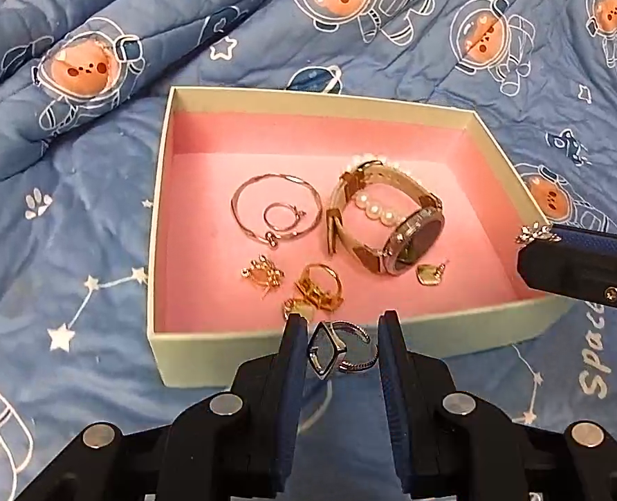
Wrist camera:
Question: What depth does the camera see the surface at (450, 420) at? Reply in plain English.
Answer: The camera sees the surface at (450, 420) at a depth of 2.9 inches.

Question: Which is farther away in this picture, the surface at (126, 29) or the surface at (398, 347)? Reply in plain English.
Answer: Between the surface at (126, 29) and the surface at (398, 347), the greater distance from the camera belongs to the surface at (126, 29).

Question: distance from camera to the surface at (66, 282)? Reply in plain English.
Answer: In this image, the depth of the surface at (66, 282) is roughly 6.9 inches.

